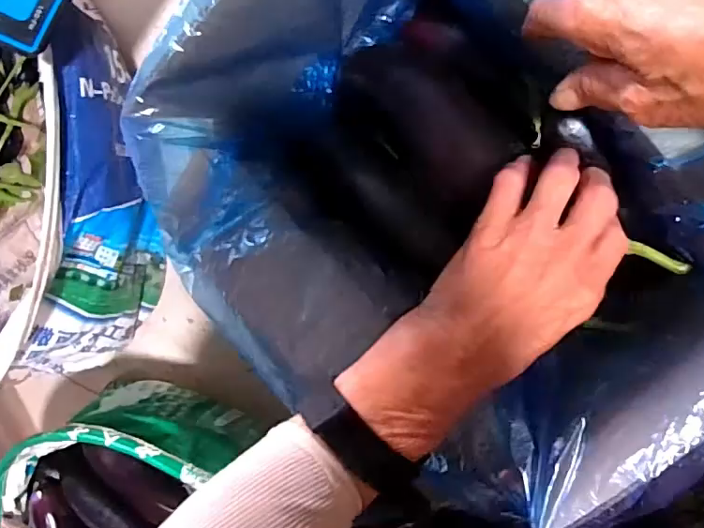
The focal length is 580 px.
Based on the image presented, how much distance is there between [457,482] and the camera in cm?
30.8

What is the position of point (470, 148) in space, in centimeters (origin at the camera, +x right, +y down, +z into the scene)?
(7.4, -7.5, 36.0)

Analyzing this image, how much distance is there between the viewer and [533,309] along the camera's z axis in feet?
0.912

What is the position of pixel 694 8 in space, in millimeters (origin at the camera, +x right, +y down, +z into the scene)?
(114, -94, 161)

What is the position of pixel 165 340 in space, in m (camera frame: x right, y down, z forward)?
(-0.270, 0.103, 0.791)

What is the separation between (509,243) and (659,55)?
130mm

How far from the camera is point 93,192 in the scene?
0.529 meters

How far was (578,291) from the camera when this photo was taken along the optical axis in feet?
0.920

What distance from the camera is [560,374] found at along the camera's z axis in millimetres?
329

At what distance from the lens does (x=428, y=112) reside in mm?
368

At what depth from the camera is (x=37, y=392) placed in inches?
34.68

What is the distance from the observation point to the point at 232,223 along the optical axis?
35.3cm

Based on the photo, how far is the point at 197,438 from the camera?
547 millimetres
